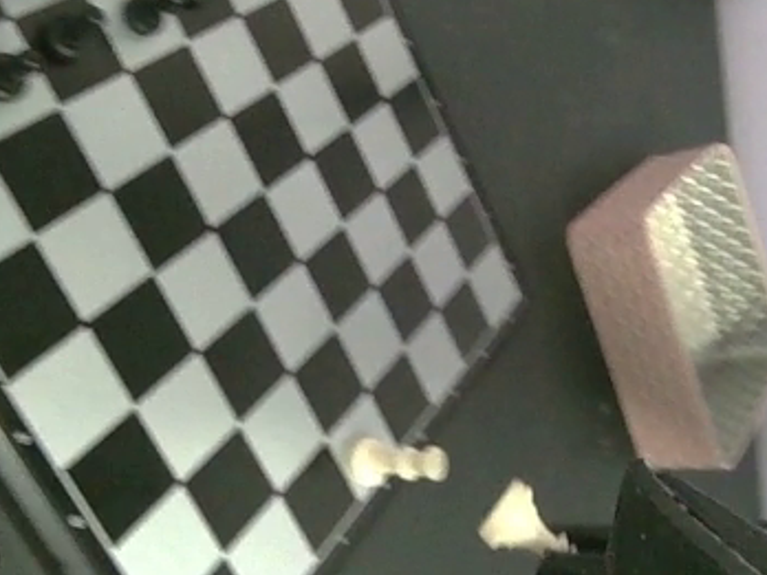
1. Is the tool tip left of the small black-and-white chequered board at (217,252)? (Y/N)
N
2. State whether the white pawn at (373,461) appears left or right of the gripper.
right
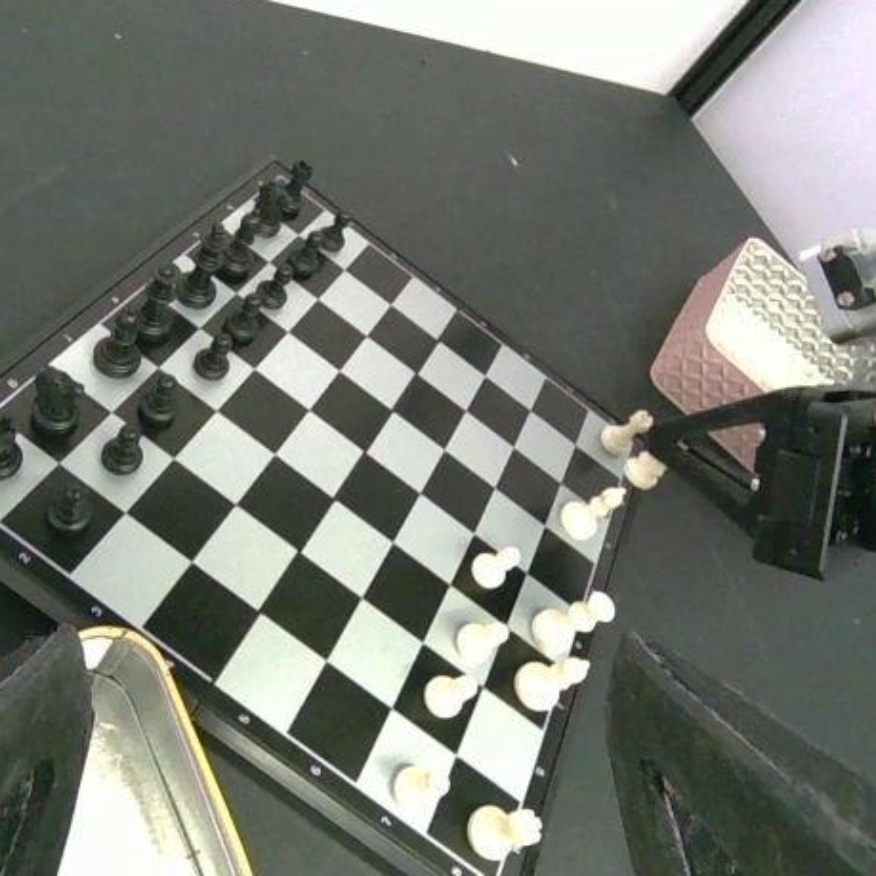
3. Is the tool tip left of the pawn at (210,365)? (Y/N)
N
4. State whether the board at (294,533) appears left or right of the gripper.
left
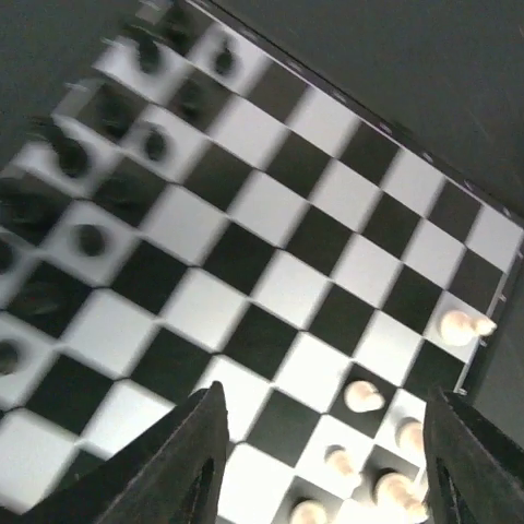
5. Is the tool tip left of the white pawn at (362,397)? (Y/N)
Y
6. State whether the board at (277,251) appears left or right of the gripper.
left
